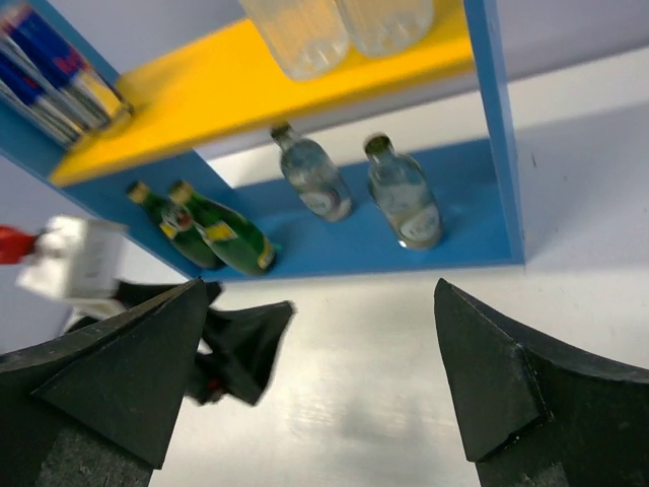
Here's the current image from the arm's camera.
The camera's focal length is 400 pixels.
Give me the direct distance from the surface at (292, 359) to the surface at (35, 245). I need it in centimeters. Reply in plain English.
About 35cm.
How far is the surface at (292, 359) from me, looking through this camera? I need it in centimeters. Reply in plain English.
I'd say 51cm.
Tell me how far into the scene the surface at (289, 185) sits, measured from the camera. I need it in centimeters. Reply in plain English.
The surface at (289, 185) sits about 68cm away.
